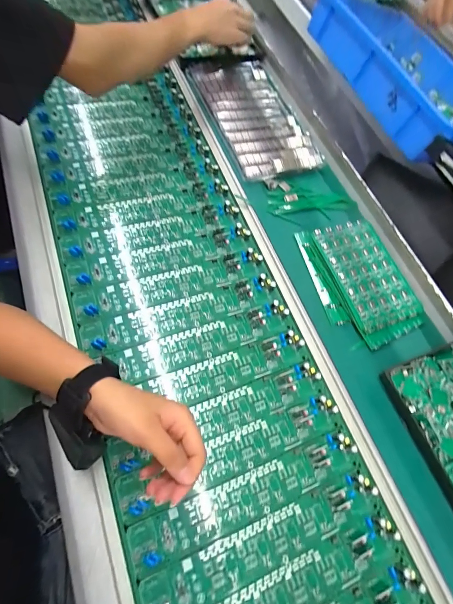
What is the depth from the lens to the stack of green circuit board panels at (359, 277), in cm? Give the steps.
Opposite edges: (323, 227), (394, 341)
Actual size across the view ≈ 20.4 cm
Size in pixels = √((394 - 323)² + (341 - 227)²) = 134 px
Focal length ≈ 310 px
Depth = focal length · actual size / size in pixels = 310 · 20.4 / 134 = 47.2 cm
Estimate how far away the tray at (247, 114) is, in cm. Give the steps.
Opposite edges: (209, 62), (273, 178)
Actual size across the view ≈ 25.3 cm
Size in pixels = √((273 - 209)² + (178 - 62)²) = 132 px
Depth = focal length · actual size / size in pixels = 310 · 25.3 / 132 = 59.4 cm
